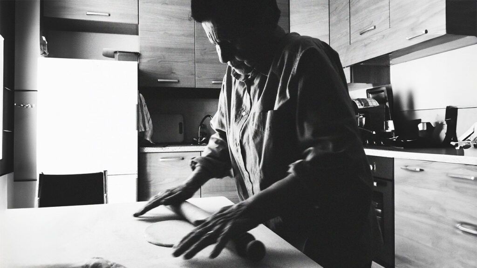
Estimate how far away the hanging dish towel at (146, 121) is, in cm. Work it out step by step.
Opposite edges: (138, 92), (152, 143)
Actual span ≈ 41.8 cm
Span in the image = √((152 − 138)² + (143 − 92)²) = 53 px
Focal length ≈ 340 px
Distance = focal length × actual span / span in the image = 340 × 41.8 / 53 = 268.2 cm
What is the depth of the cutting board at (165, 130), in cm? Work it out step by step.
Opposite edges: (152, 128), (183, 128)
Actual span ≈ 29.1 cm
Span in the image = 183 − 152 = 31 px
Distance = focal length × actual span / span in the image = 340 × 29.1 / 31 = 319.2 cm
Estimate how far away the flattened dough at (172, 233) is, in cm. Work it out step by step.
Opposite edges: (145, 228), (193, 228)
Actual span ≈ 10.7 cm
Span in the image = 193 − 145 = 48 px
Distance = focal length × actual span / span in the image = 340 × 10.7 / 48 = 75.8 cm
